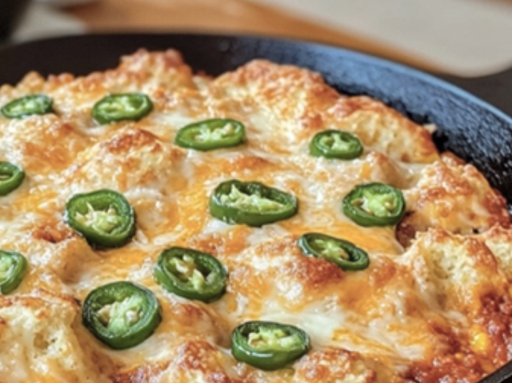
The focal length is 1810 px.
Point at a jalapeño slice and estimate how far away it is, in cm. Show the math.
Position in the image: (251, 202)
Opposite edges: (210, 201), (297, 205)
Apparent size = √((297 - 210)² + (205 - 201)²) = 87 px
True size ≈ 3.1 cm
Distance from the camera = focal length × true size / apparent size = 1810 × 3.1 / 87 = 64.5 cm
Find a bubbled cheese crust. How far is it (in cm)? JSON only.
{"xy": [186, 367], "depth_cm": 56.6}
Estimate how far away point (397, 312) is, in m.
0.59
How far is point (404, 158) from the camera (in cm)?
69.4
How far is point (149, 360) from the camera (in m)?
0.58
